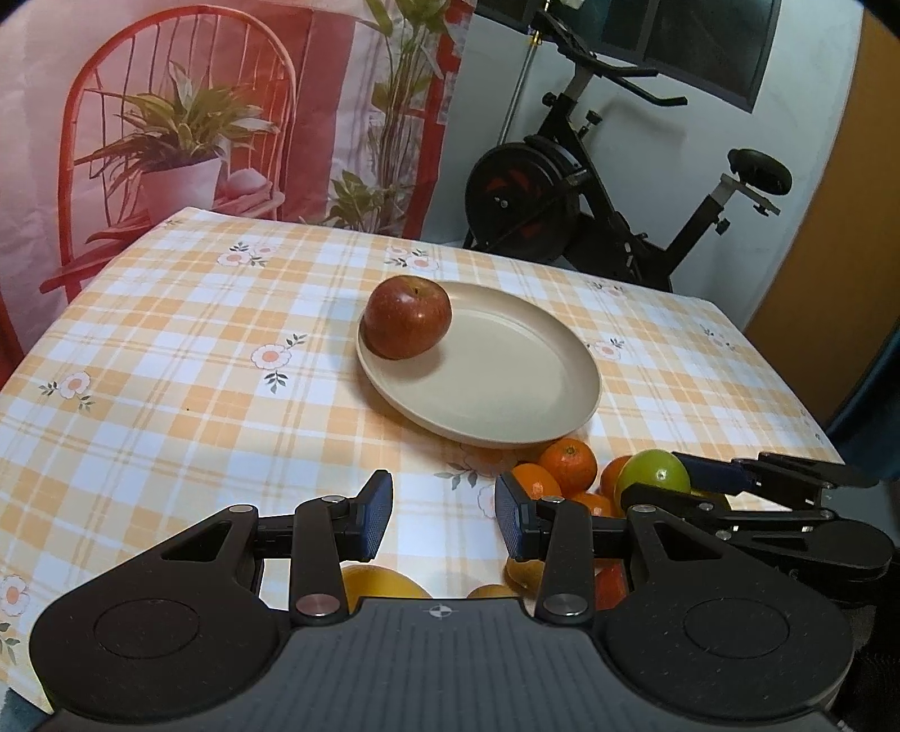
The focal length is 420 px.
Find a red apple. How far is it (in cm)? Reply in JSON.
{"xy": [408, 313], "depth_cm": 29.1}
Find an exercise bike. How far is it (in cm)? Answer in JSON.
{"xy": [526, 189], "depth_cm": 132.1}
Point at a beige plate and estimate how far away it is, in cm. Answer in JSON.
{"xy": [507, 377], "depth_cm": 33.8}
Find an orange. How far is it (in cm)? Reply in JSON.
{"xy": [570, 461], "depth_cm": 24.9}
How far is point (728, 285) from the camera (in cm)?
121.0
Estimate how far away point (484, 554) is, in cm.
22.2
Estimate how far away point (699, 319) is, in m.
0.552
